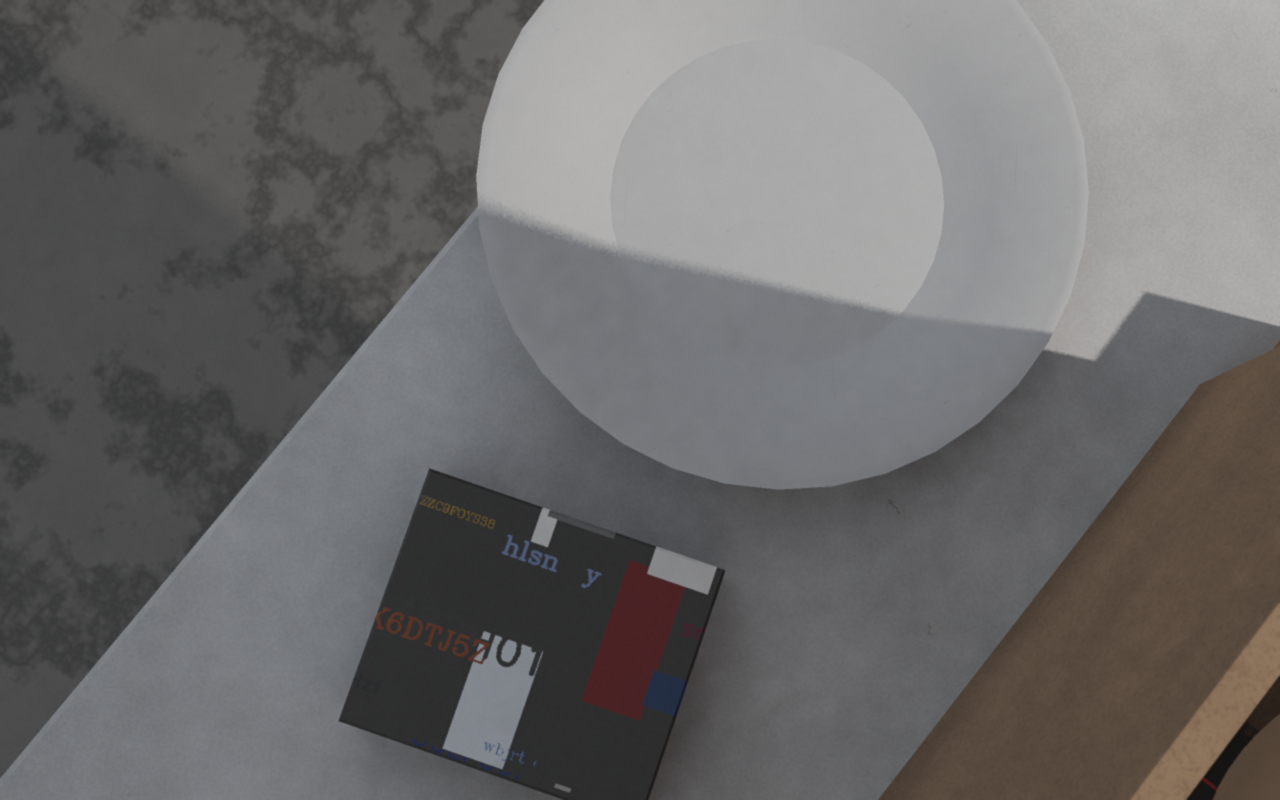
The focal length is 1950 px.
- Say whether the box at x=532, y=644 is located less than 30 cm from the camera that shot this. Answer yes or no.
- No.
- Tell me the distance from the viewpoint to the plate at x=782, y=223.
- Depth: 55.4 cm.
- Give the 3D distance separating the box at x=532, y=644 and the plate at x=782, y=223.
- Roughly 14.0 cm in a straight line.
